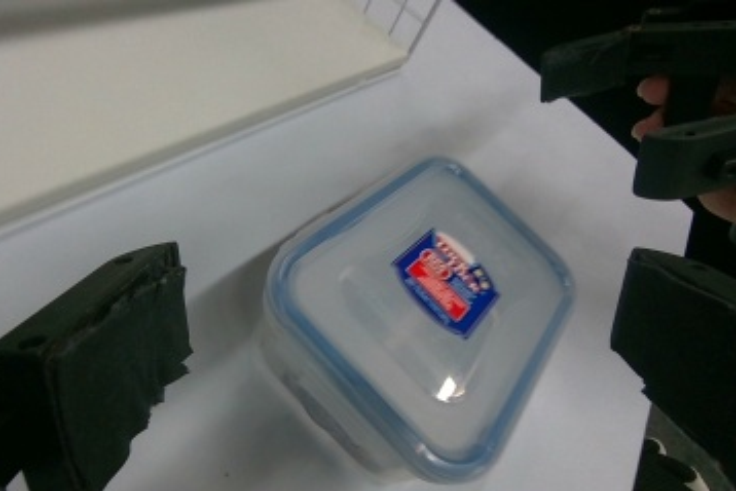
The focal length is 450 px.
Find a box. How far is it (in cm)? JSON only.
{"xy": [420, 309], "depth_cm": 15.2}
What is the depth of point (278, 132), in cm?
24.5
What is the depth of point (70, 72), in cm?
19.1
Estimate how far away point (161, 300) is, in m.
0.082
